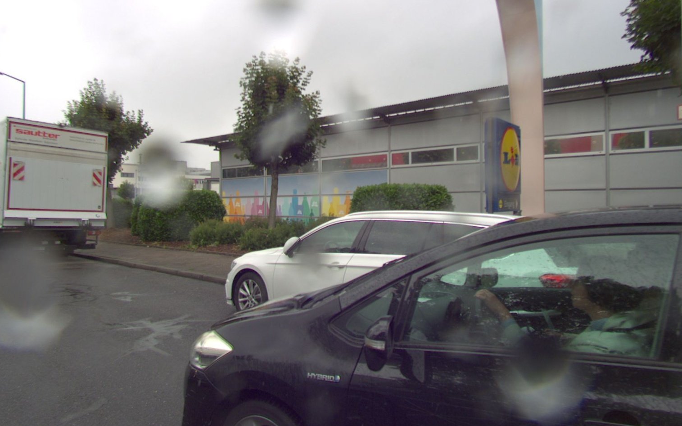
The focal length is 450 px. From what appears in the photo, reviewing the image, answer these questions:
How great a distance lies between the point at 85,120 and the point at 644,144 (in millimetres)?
21944

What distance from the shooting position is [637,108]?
523 inches

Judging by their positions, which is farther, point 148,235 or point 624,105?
point 148,235

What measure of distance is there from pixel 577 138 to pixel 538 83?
16.1 feet

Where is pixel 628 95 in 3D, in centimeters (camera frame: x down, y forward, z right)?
(-331, 1341, 825)

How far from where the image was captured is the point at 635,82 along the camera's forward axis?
1331cm

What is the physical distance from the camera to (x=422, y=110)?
17.1 m

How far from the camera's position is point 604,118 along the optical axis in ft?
45.3

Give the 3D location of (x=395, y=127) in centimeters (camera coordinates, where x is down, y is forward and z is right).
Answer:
(-337, 1811, 218)

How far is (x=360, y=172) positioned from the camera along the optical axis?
19.2m

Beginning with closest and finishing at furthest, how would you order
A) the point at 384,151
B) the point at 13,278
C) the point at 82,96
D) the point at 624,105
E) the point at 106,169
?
the point at 13,278 < the point at 106,169 < the point at 624,105 < the point at 384,151 < the point at 82,96

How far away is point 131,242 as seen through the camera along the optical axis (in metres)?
17.2

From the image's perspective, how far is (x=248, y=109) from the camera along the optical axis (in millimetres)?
14184

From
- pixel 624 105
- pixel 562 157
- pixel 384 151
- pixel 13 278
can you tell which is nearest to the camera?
pixel 13 278

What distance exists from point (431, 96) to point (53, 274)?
12.3m

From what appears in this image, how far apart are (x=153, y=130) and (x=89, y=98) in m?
3.32

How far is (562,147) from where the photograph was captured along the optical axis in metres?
14.5

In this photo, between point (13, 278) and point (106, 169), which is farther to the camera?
point (106, 169)

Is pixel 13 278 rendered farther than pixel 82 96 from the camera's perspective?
No

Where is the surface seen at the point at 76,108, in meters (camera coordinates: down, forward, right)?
(-5.02, 21.10, -13.04)

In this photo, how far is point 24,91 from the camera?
24218 millimetres

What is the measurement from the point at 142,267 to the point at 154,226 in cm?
590

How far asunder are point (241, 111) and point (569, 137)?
10406mm
